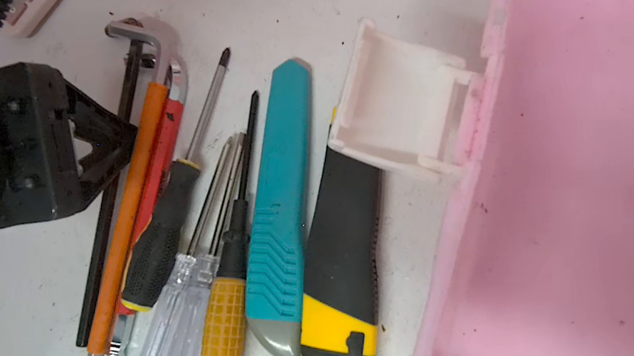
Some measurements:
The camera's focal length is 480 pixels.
- Which thirds line would the tool kit have to cross the centre of the frame to reach: left or right?
= left
- Suppose the frame were flipped horizontally; would the tool kit then be leftward of the white boxy latch?
= yes
